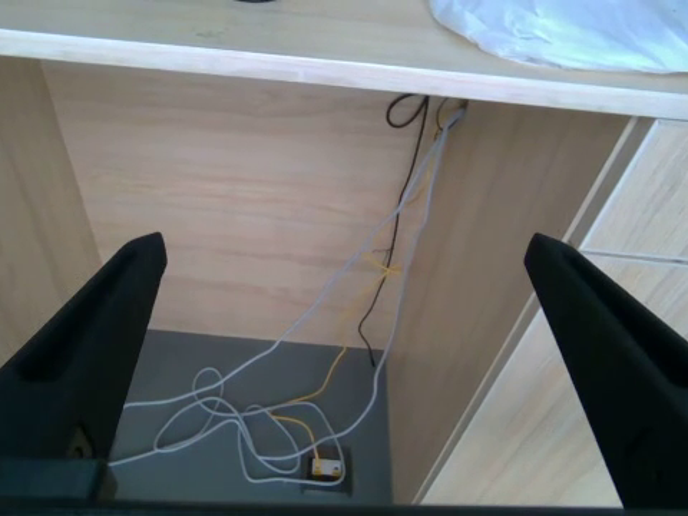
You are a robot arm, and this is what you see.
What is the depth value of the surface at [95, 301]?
Approx. 0.096 metres.
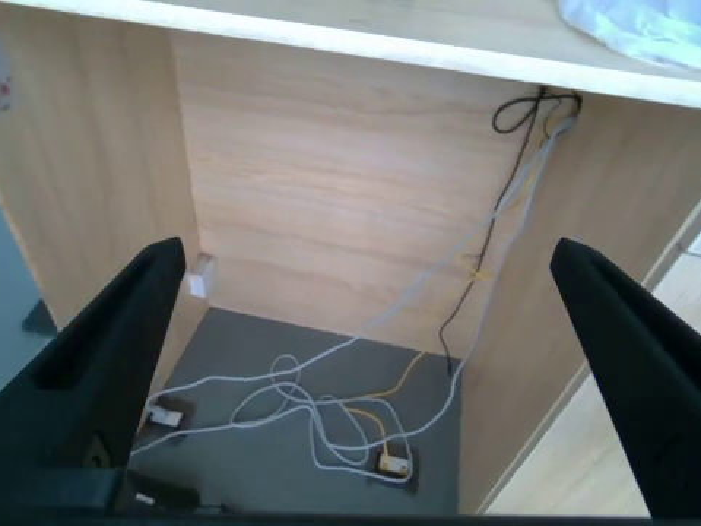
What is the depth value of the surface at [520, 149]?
Approx. 0.949 metres.
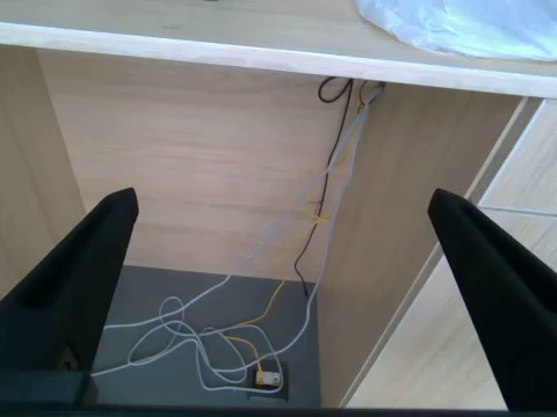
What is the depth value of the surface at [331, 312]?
Approx. 1.079 metres.
